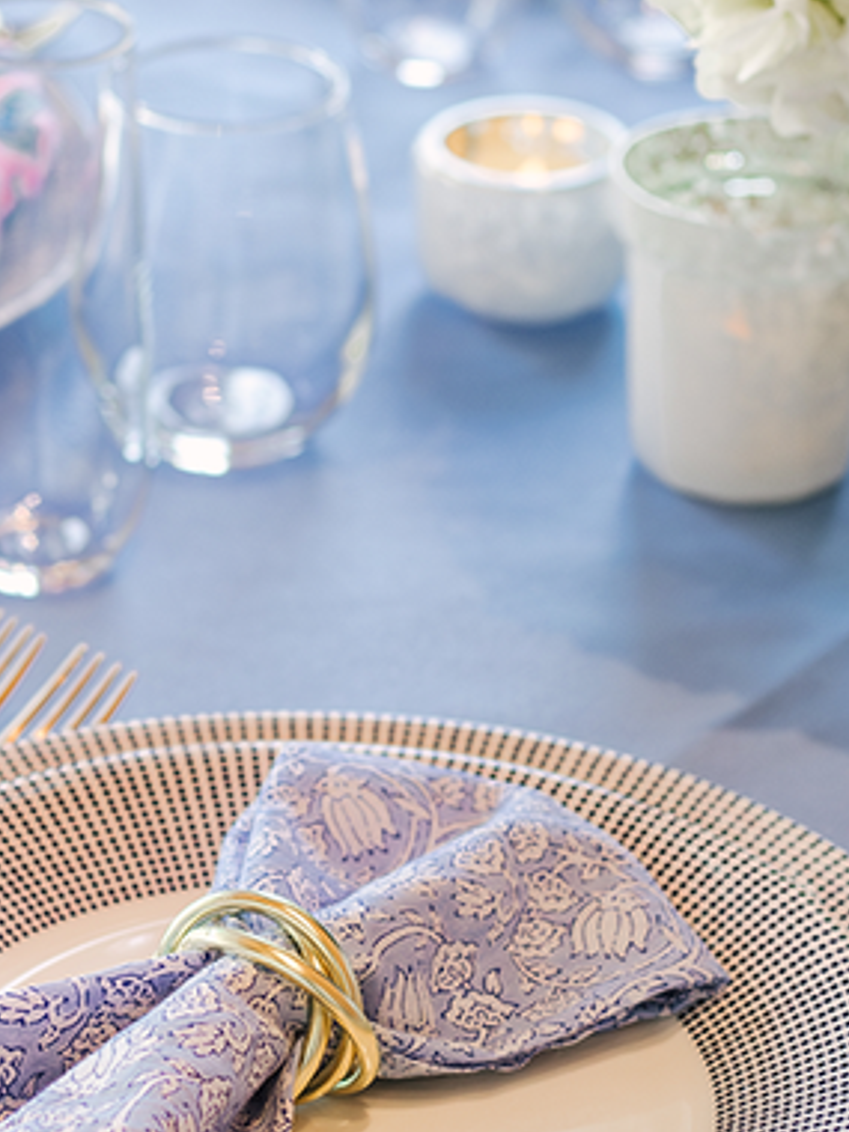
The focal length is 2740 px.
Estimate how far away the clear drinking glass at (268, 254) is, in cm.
107.9
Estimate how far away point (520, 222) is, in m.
1.196
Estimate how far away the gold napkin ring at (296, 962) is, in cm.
72.2
